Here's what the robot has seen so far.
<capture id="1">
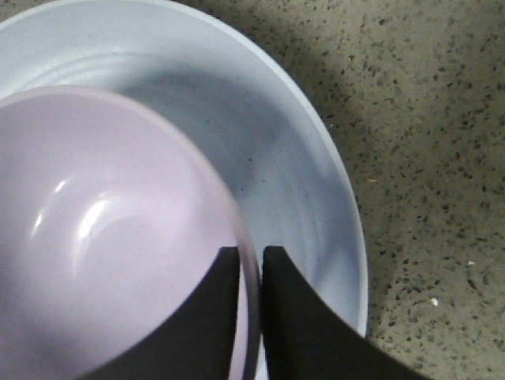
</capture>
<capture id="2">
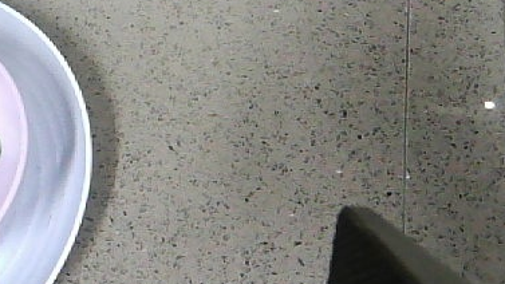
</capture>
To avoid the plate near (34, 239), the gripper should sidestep right.
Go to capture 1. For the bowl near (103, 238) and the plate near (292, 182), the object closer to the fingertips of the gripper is the plate.
